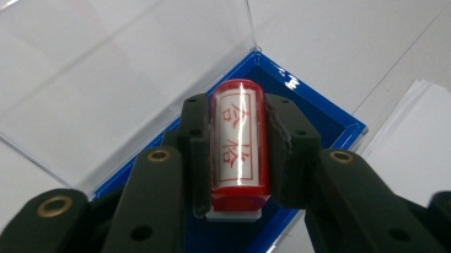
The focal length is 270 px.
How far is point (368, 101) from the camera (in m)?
0.176
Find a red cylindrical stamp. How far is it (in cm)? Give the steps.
Location: (237, 123)
Opposite edges: (236, 80), (241, 210)
Size in pixels = √((241 - 236)² + (210 - 80)²) = 130 px
Physical size ≈ 5.2 cm
Depth = focal length × physical size / size in pixels = 270 × 5.2 / 130 = 10.8 cm
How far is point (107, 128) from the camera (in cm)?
17.1
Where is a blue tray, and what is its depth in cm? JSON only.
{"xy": [227, 247], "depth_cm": 12.8}
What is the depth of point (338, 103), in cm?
17.6
